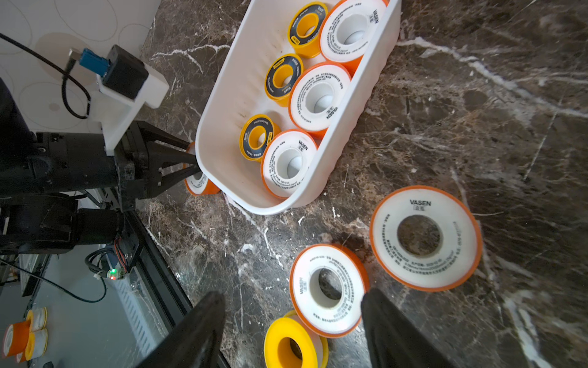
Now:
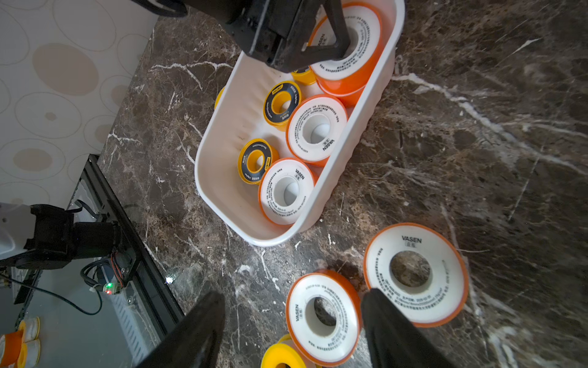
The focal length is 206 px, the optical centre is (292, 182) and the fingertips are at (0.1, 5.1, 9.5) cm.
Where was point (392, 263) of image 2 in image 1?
[400, 232]
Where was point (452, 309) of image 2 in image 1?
[464, 272]
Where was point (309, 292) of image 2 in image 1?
[313, 264]
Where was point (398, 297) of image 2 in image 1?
[406, 262]
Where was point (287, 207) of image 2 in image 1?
[290, 179]
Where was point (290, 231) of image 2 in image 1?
[292, 197]
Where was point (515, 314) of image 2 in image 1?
[533, 277]
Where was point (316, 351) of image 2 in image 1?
[321, 323]
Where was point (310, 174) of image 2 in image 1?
[314, 143]
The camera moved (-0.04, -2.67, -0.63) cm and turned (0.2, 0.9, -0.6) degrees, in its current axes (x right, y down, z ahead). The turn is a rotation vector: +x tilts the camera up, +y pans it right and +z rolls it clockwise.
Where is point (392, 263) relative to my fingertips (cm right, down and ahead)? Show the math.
Same point in image 1: (400, 232)
Lens distortion: small, but non-square pixels can throw off triangulation
Depth: about 19.1 cm
Right of the camera: about 9.3 cm
Down from the camera: about 7.0 cm
Offset = (right, down, depth) - fingertips = (9.3, 7.0, 19.1) - (0.1, 5.1, 9.5) = (9.2, 1.9, 9.6) cm
Between the fingers? no
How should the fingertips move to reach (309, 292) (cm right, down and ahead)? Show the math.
Same point in image 1: (313, 264)
Lens distortion: small, but non-square pixels can throw off triangulation
Depth: about 20.0 cm
Right of the camera: about 1.6 cm
Down from the camera: about 9.9 cm
Offset = (right, down, depth) - fingertips = (1.6, 9.9, 20.0) - (0.1, 5.1, 9.5) = (1.5, 4.8, 10.5) cm
Between the fingers? no
